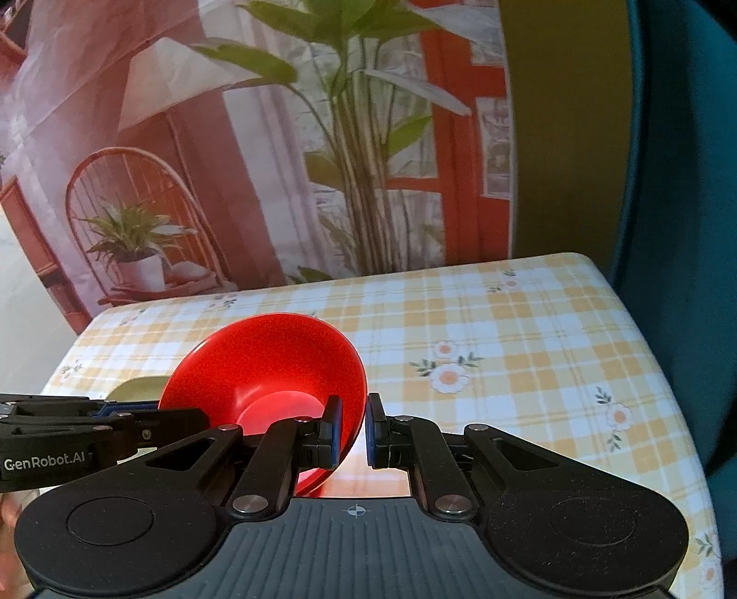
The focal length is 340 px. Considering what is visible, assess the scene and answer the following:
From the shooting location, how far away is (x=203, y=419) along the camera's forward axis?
0.158m

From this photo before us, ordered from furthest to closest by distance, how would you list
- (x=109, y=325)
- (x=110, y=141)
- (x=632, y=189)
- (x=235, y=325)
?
1. (x=109, y=325)
2. (x=110, y=141)
3. (x=632, y=189)
4. (x=235, y=325)

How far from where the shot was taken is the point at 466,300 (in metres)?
0.421

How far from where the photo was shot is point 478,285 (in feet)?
1.444

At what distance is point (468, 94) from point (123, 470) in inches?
19.42

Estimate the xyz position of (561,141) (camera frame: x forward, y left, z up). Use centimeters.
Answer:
(40.0, -31.6, 27.5)

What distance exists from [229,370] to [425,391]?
0.202 m

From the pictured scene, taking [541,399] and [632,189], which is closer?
[541,399]

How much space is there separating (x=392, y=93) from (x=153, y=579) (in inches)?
19.34

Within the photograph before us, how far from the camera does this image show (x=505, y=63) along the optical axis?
320mm

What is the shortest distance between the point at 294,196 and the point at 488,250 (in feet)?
1.044

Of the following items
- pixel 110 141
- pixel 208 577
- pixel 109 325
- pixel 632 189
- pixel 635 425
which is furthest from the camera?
pixel 109 325

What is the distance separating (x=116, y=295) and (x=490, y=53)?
3.061 ft

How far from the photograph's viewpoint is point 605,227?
0.495 meters

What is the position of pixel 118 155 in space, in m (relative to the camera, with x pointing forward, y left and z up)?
(0.470, 0.435, 0.309)

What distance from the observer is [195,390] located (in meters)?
0.178

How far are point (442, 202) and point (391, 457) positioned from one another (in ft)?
1.478

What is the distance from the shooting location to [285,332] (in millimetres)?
193

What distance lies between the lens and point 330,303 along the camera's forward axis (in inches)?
18.62

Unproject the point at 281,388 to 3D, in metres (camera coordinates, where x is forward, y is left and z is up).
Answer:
(0.205, 0.044, -0.041)

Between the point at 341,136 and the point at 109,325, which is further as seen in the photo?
the point at 109,325

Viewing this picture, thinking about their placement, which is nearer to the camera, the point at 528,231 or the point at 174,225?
the point at 528,231

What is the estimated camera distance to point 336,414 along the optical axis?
0.116 meters
